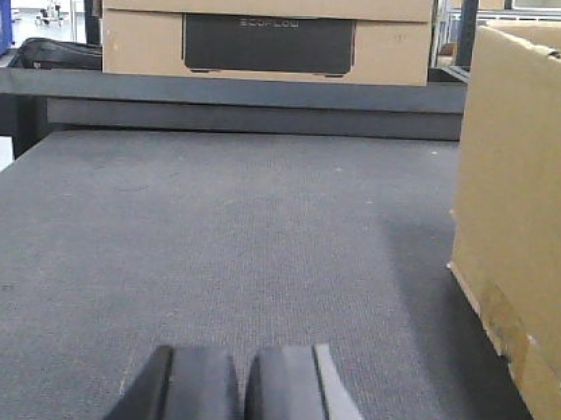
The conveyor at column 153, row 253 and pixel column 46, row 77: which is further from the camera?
pixel column 46, row 77
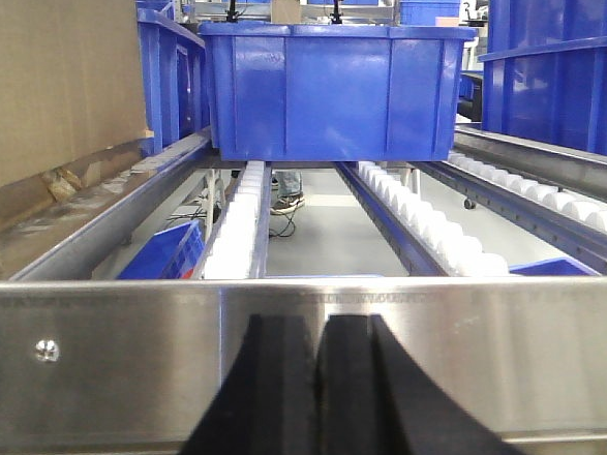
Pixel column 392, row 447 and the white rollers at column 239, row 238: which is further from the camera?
the white rollers at column 239, row 238
